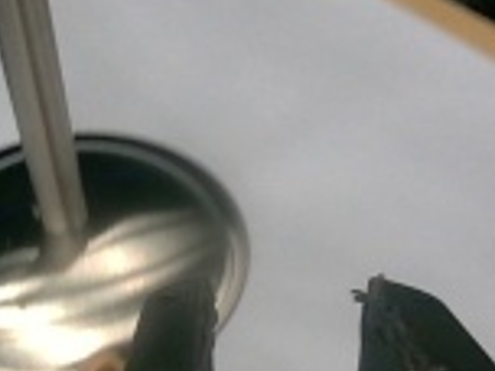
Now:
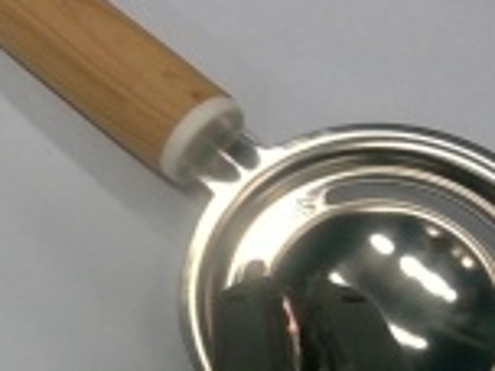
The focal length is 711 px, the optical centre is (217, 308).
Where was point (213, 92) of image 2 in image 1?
out of view
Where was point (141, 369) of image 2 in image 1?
out of view
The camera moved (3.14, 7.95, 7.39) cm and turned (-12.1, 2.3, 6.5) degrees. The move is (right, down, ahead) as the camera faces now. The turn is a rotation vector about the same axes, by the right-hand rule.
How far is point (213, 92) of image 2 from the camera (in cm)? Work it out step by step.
Same point in image 1: out of view, so can't triangulate
Depth by eye ≈ 13.5 cm
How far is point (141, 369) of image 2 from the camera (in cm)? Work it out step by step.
Same point in image 1: out of view, so can't triangulate
Depth by eye ≈ 13.2 cm
